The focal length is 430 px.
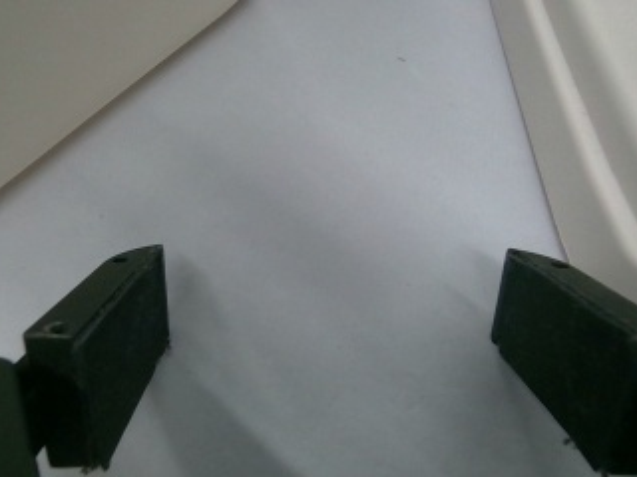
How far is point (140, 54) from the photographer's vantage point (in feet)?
0.42

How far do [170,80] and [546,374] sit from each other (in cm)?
13.5

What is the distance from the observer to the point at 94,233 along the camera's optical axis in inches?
4.54

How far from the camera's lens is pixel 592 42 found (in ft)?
0.39

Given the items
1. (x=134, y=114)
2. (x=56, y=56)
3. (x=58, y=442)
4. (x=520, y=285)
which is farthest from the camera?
(x=134, y=114)

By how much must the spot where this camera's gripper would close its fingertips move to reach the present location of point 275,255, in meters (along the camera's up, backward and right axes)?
(0.002, -0.002, -0.012)

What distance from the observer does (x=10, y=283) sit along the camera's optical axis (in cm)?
10.8

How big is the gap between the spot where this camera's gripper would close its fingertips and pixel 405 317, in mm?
25

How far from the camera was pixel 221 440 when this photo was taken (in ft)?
0.31

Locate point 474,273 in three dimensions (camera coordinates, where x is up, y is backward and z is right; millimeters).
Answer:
(-9, -115, 40)

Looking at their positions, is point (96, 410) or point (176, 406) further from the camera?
point (176, 406)

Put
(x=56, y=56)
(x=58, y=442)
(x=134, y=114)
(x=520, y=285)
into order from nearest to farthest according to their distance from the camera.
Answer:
1. (x=58, y=442)
2. (x=520, y=285)
3. (x=56, y=56)
4. (x=134, y=114)

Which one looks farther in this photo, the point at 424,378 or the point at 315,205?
the point at 315,205

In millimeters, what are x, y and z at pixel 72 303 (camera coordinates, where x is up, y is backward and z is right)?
(-10, -65, -38)

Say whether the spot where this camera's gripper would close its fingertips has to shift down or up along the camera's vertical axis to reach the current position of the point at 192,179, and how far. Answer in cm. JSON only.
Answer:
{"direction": "up", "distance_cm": 2.4}

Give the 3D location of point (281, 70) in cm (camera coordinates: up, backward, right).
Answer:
(5.7, -14.7, -1.3)

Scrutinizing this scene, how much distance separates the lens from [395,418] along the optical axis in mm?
98

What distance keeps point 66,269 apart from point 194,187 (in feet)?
0.13

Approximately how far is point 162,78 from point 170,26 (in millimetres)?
18

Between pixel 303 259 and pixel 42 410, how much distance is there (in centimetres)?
6.9

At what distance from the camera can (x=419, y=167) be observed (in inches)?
5.13

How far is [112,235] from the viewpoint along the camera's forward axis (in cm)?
11.5

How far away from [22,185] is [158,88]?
52mm

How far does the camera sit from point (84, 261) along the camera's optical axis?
0.10 metres

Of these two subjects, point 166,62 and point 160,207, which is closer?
point 160,207

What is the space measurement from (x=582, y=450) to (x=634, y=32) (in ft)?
0.36

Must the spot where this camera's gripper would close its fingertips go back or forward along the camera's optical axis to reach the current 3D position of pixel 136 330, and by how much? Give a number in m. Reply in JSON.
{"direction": "back", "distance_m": 0.038}
